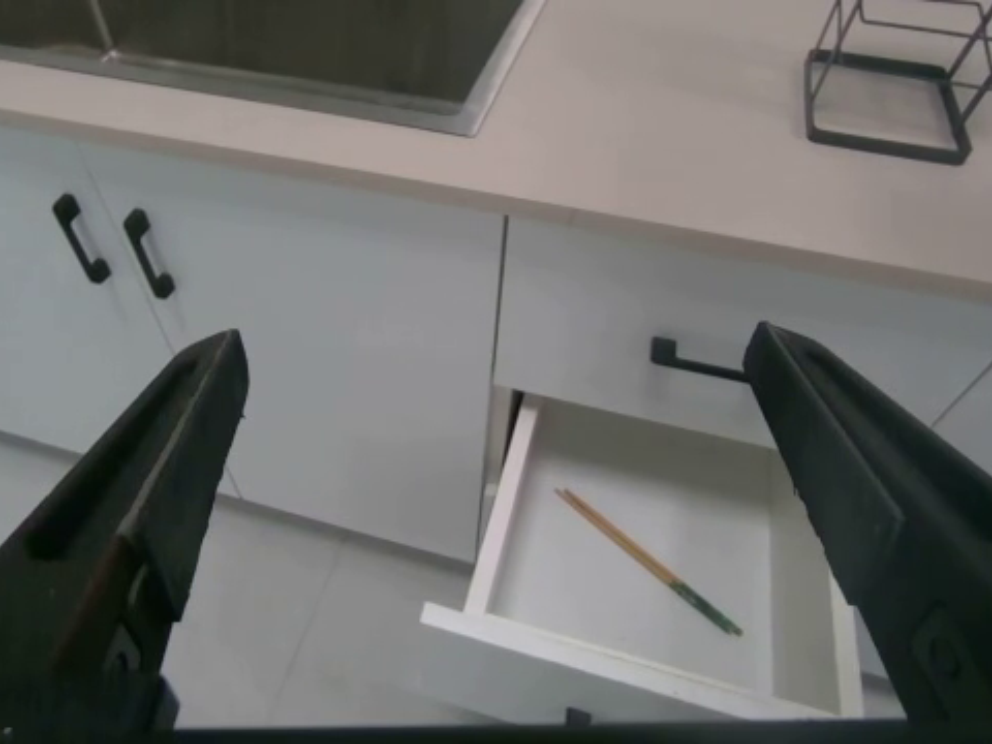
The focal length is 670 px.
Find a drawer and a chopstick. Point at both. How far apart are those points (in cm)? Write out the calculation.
Drawer: at (639, 463), depth ≈ 80.7 cm
Chopstick: at (569, 497), depth ≈ 77.6 cm
Offset across the image ≈ 9.7 cm
Depth offset = 80.7 − 77.6 = 3.1 cm
Total distance = √(offset across the image² + depth offset²) = √(9.7² + 3.1²) = 10.2 cm
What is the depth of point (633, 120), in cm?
54.3
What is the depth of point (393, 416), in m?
0.746
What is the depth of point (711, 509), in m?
0.774
